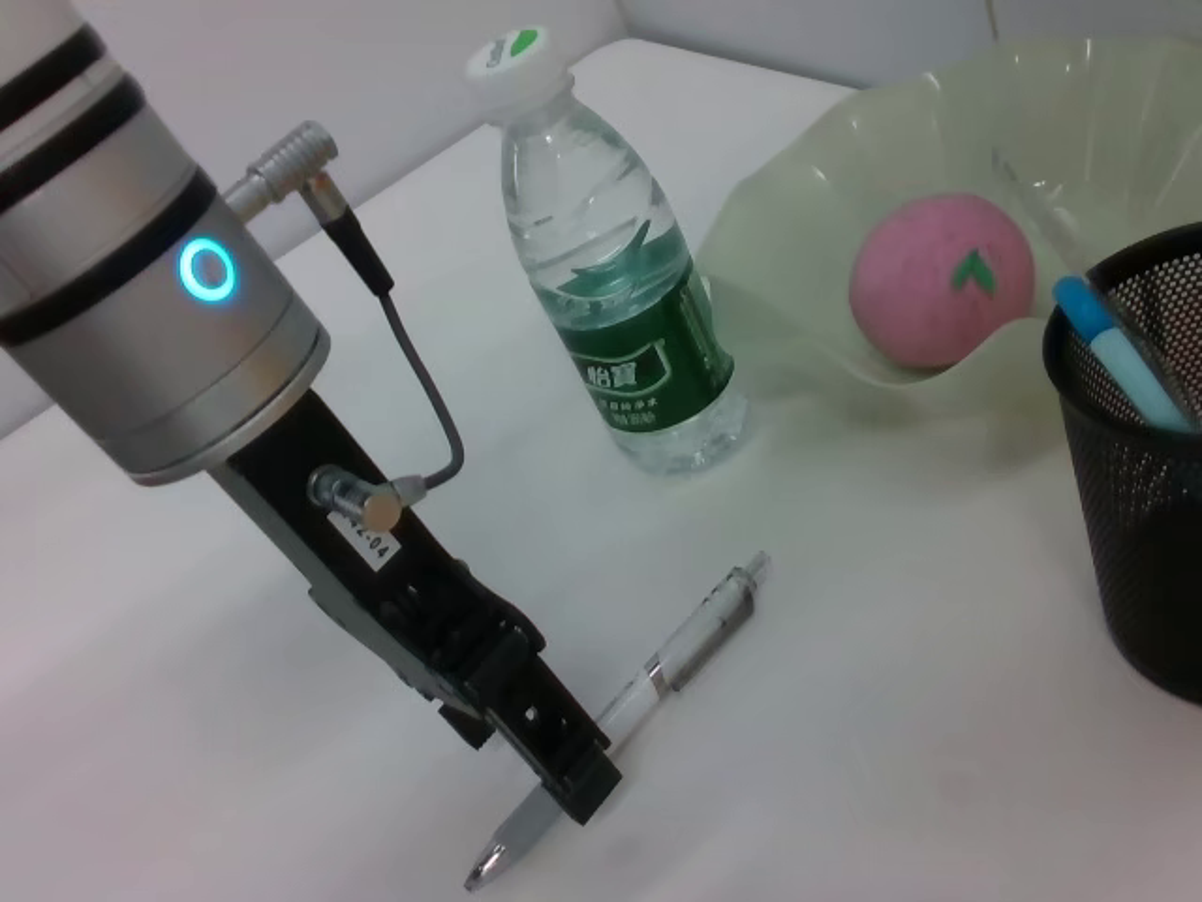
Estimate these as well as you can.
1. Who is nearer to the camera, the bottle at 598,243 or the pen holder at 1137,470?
the pen holder
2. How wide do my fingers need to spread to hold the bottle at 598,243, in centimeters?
5.6 centimeters
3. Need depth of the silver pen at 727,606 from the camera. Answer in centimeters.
39.4 centimeters
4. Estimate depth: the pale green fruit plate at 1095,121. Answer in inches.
18.5 inches
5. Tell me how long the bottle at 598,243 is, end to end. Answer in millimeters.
180 millimeters
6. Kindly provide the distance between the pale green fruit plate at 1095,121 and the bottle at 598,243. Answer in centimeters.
22.4 centimeters
